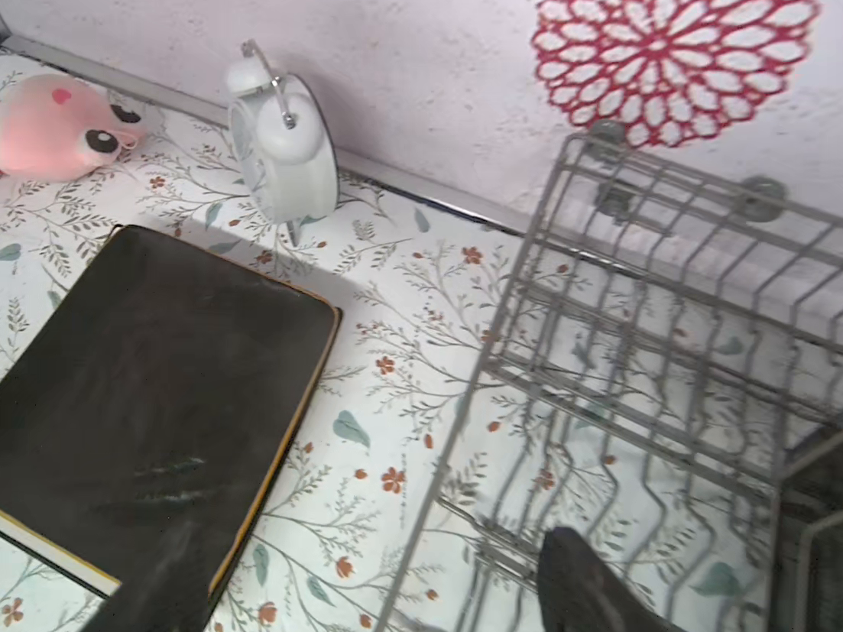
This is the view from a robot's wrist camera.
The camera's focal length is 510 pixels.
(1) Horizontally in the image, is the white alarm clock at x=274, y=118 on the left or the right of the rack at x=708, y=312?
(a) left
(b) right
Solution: a
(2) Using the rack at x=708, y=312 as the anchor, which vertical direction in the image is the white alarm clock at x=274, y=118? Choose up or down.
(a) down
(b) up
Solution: b
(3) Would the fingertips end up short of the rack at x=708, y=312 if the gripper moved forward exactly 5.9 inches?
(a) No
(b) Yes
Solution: b
